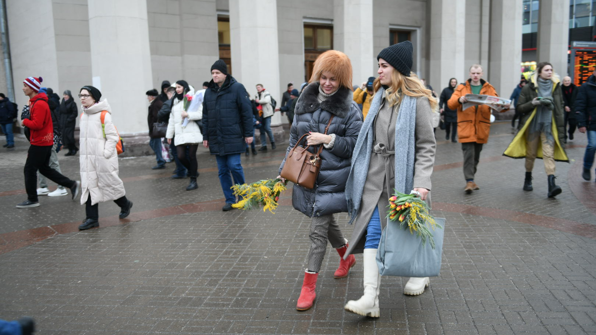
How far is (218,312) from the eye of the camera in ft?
12.5

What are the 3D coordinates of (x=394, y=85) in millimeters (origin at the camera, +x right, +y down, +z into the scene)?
(699, -599, 3580)

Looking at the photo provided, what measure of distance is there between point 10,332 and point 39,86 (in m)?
6.56

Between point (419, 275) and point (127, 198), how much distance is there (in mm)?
5835

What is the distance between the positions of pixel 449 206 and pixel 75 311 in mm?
4979

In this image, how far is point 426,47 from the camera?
76.8 ft

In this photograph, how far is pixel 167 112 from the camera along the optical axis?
31.9 ft

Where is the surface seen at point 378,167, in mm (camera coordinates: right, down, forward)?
(599, 0, 3654)

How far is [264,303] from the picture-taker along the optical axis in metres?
3.95

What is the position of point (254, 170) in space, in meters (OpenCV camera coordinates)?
(-0.90, 0.06, 10.29)

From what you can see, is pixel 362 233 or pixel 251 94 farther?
pixel 251 94

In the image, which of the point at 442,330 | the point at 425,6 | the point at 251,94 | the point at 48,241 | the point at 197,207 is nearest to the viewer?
the point at 442,330

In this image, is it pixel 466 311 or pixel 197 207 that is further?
pixel 197 207

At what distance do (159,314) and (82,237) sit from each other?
270 cm

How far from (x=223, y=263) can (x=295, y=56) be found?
15.8 m

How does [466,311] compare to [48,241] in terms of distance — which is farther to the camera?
[48,241]

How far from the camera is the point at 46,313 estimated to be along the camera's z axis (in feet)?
12.7

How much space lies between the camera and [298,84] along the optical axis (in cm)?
1986

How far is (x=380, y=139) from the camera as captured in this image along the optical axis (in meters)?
3.65

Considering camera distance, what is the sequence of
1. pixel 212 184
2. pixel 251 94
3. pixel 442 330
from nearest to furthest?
pixel 442 330 < pixel 212 184 < pixel 251 94

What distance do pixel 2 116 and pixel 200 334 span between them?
50.7 ft

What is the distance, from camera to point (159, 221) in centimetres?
662

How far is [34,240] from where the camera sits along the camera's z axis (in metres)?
5.90
